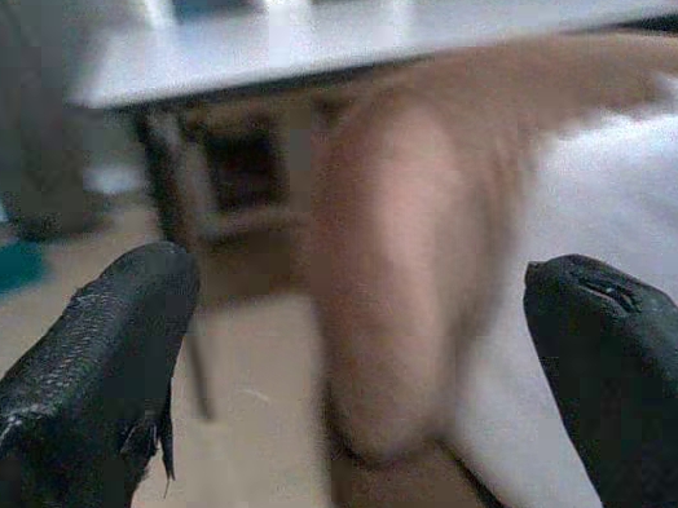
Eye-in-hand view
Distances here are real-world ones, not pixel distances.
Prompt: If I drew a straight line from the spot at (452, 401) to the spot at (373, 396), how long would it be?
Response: 12.5 cm

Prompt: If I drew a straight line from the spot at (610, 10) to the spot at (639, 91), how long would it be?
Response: 26.1 cm

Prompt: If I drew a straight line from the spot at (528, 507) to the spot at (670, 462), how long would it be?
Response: 48.3 cm

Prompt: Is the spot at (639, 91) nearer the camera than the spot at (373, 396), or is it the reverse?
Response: the spot at (373, 396)

